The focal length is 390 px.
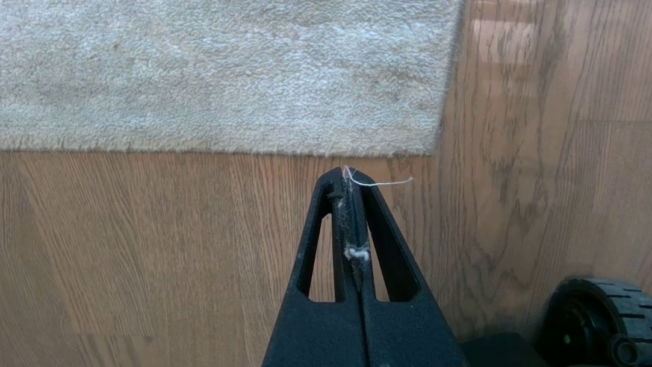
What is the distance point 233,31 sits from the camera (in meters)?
0.39

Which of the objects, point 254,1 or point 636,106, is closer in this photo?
point 254,1

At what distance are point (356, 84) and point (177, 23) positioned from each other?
0.623 feet

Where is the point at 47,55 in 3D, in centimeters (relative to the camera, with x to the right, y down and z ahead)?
(-29.5, -13.5, 40.2)

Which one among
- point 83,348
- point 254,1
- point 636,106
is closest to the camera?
point 254,1

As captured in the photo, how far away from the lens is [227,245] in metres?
0.49

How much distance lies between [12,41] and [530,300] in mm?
686

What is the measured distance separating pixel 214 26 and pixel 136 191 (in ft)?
0.72

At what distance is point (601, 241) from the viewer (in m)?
0.49

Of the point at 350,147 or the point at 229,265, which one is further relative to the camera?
the point at 229,265

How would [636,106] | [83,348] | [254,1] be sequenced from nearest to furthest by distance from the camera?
[254,1] → [636,106] → [83,348]

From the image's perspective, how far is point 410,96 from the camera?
16.08 inches

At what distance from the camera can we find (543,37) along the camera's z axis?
0.40m

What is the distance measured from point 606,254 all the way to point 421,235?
0.771ft

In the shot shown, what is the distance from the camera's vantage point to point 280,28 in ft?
1.28

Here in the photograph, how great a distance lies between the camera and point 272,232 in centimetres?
48.6

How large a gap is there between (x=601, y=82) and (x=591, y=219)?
0.16 metres

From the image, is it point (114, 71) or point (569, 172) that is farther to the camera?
point (569, 172)

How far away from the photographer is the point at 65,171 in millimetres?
462

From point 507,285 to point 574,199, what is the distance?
5.36 inches

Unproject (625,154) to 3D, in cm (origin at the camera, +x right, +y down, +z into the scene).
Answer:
(33.4, -3.2, 44.7)

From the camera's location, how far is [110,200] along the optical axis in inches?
18.67

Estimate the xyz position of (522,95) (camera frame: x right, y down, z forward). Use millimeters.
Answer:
(207, -93, 425)
